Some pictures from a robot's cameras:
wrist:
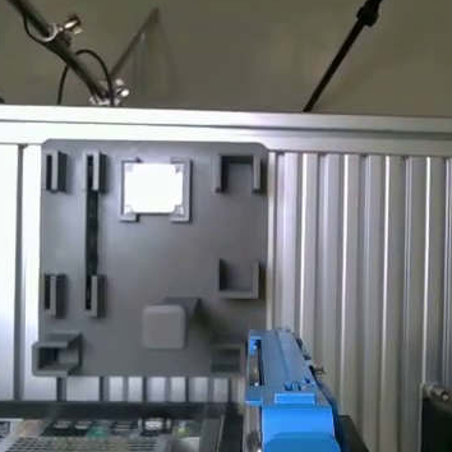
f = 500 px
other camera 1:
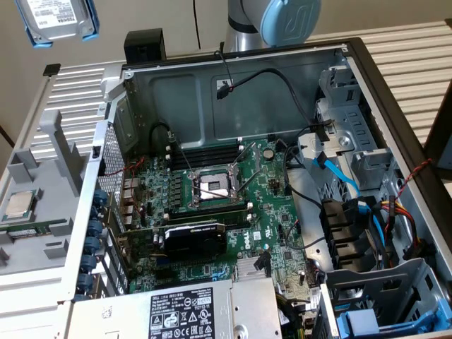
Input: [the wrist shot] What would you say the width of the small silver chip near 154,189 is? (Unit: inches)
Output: approximately 2.2 in
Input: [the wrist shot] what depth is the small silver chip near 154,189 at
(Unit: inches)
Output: approximately 17.6 in
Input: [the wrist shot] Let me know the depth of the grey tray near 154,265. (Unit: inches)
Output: approximately 18.2 in
